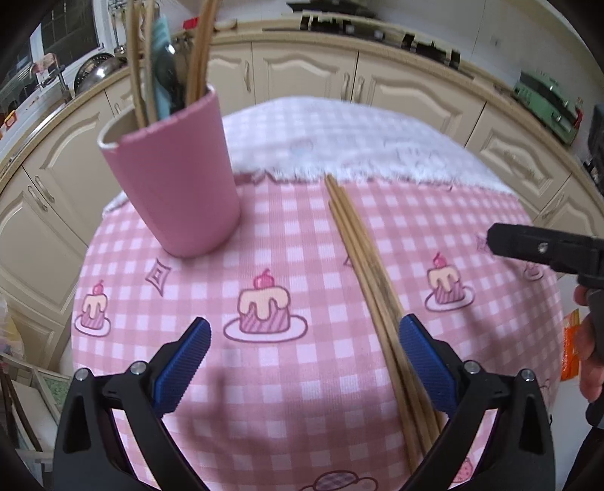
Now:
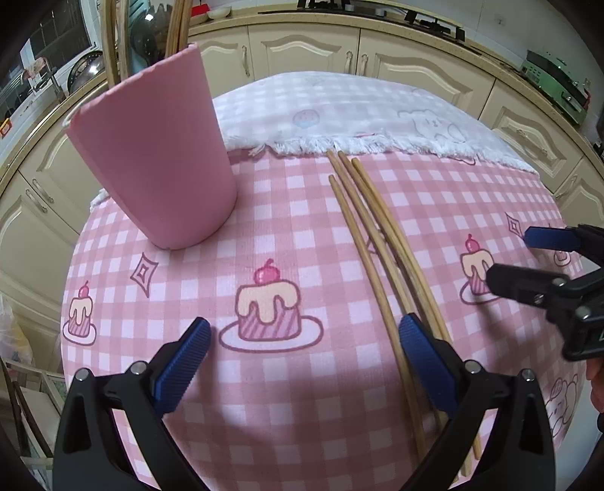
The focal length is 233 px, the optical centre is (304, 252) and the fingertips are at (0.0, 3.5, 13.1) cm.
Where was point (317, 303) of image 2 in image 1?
[303, 305]
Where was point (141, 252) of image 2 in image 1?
[155, 258]
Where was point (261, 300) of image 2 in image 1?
[258, 301]
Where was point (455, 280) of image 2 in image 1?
[420, 291]
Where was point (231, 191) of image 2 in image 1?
[235, 211]
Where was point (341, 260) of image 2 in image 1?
[324, 271]
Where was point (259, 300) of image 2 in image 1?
[257, 301]
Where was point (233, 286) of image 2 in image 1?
[236, 289]
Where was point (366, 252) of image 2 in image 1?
[345, 265]
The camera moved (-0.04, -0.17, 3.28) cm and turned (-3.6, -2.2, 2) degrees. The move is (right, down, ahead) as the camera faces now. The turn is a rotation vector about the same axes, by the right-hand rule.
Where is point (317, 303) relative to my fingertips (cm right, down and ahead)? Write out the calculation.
In image 1: (303, 305)
Lens distortion: small
Corrected for the turn = (303, 305) rotated by (3.6, 2.2, -2) degrees = (313, 290)
Shift in y = 290 - 303 = -13 px
Pixels from centre = 290 - 252 = 38 px
Depth = (focal length · move down - pixels from centre · move ahead) / shift = (233 · (-0.17) - 38 · 3.28) / (-13) = (-39.61 - 124.64) / (-13) = -164.25 / (-13) = 12.6 cm
Right of the camera = (x - centre x) · depth / focal length = (317 - 304) · 12.6 / 233 = 0.7 cm
Down from the camera = (y - centre y) · depth / focal length = (303 - 252) · 12.6 / 233 = 2.8 cm
From the fingertips = (right, down, depth) - fingertips = (0.7, 2.8, 12.6) - (0.0, 3.5, 13.1) = (0.7, -0.7, -0.5) cm
Is that point where the fingertips would close? yes
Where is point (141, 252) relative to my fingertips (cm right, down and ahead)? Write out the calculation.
In image 1: (155, 258)
Lens distortion: too large to triangulate
Depth ≈ 13.8 cm
Right of the camera ≈ -11.7 cm
Down from the camera ≈ 0.0 cm
From the fingertips = (right, down, depth) - fingertips = (-11.7, 0.0, 13.8) - (0.0, 3.5, 13.1) = (-11.7, -3.5, 0.7) cm
Is that point where the fingertips would close? no
